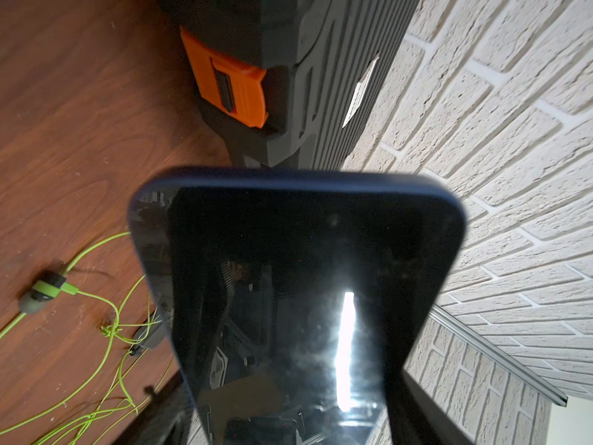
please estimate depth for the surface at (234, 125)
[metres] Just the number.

0.158

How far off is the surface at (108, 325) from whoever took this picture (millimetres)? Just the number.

232

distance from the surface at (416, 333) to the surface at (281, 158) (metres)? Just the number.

0.134

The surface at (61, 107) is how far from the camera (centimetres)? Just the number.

11.4

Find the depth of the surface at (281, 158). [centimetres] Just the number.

17.4

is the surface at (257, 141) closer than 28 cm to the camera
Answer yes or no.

Yes.

